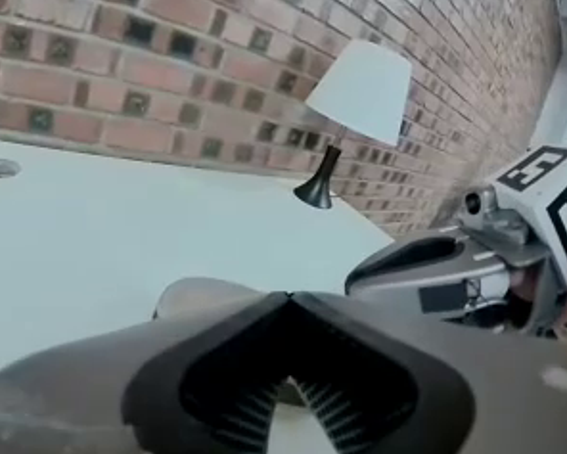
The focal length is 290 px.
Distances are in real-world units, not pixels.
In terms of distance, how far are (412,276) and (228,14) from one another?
495 mm

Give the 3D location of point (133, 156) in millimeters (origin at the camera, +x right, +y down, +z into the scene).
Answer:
(-280, -120, 486)

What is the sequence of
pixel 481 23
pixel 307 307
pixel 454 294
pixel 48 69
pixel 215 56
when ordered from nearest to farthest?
pixel 307 307 < pixel 454 294 < pixel 48 69 < pixel 215 56 < pixel 481 23

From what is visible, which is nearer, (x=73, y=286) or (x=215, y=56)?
(x=73, y=286)

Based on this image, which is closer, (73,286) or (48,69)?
(73,286)

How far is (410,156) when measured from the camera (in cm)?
100.0

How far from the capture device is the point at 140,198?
41.2cm

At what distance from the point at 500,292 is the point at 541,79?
2556 mm

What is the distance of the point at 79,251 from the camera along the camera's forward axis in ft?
0.928

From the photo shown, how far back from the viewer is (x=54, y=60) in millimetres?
318

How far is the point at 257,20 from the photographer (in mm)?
440

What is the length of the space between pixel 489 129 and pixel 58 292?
6.022 ft

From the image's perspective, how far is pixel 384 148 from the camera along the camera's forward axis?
0.881 metres

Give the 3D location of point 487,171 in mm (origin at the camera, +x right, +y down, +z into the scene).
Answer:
(1358, -298, 1686)

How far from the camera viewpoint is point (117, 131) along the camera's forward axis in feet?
1.456

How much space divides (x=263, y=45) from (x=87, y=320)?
0.519 metres

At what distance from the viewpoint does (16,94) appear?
1.038 ft

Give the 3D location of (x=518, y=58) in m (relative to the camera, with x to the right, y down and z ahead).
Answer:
(1.321, -0.831, 1.150)

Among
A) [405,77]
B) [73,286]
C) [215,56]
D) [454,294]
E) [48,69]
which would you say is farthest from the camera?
[405,77]

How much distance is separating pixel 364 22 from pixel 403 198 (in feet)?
2.466

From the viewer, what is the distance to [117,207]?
0.369m

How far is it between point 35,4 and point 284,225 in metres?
0.543

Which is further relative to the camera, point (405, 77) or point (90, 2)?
point (405, 77)
